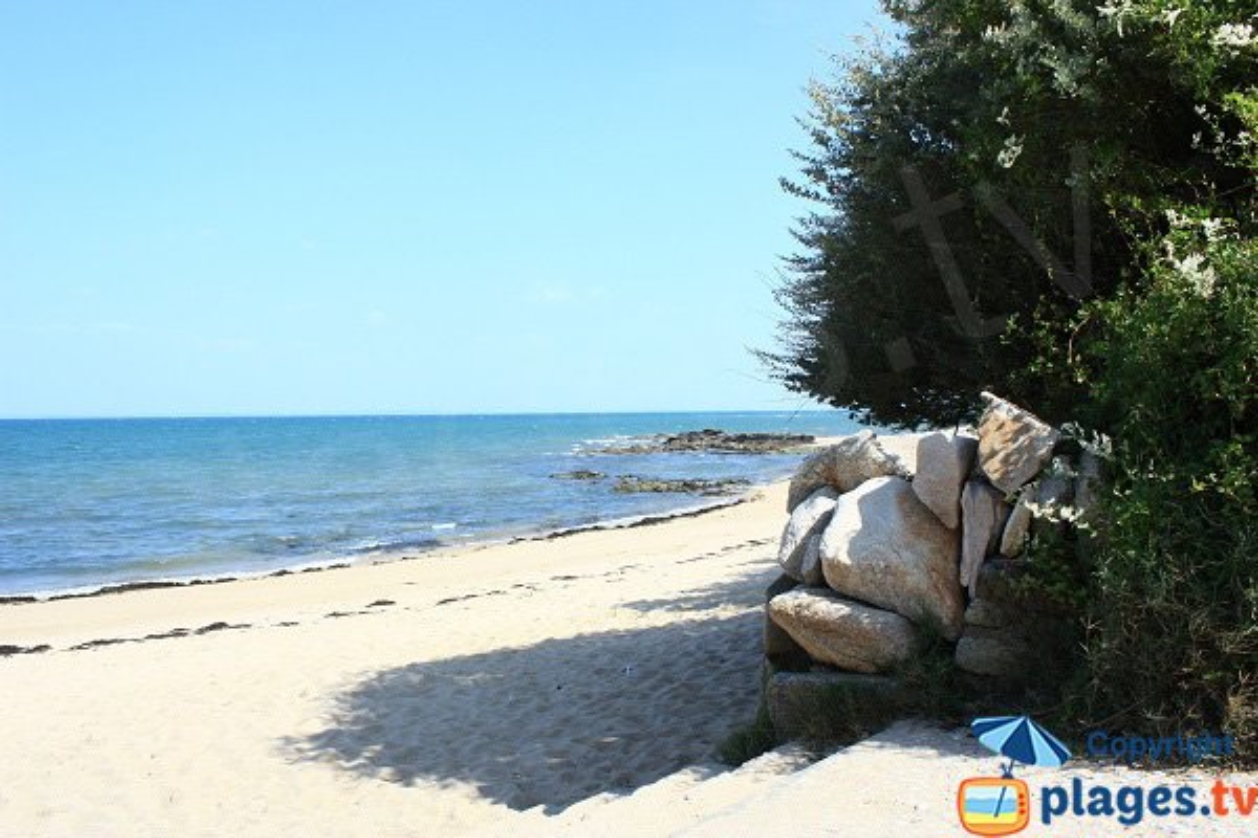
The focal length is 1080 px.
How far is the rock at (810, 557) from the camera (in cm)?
693.4
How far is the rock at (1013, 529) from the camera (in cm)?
588.1
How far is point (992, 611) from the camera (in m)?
6.03
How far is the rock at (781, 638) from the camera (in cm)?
699.6
